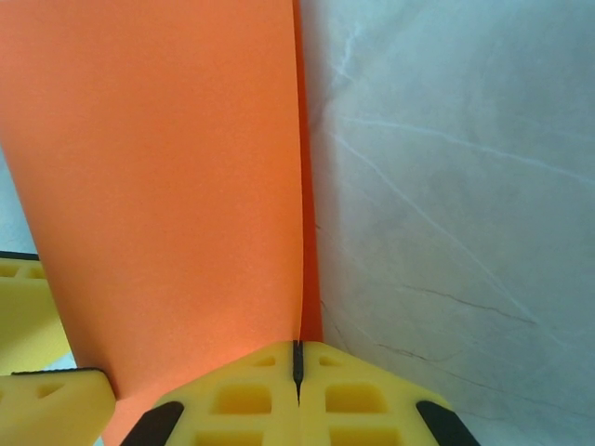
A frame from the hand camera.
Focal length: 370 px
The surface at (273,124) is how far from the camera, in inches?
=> Around 3.1 inches.
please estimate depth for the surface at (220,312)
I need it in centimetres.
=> Around 9.8 centimetres.
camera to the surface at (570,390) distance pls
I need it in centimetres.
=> Around 6.5 centimetres.
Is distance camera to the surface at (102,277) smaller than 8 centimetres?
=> No.
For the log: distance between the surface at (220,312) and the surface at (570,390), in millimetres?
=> Around 77 millimetres.
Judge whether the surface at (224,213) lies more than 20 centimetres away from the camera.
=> No.
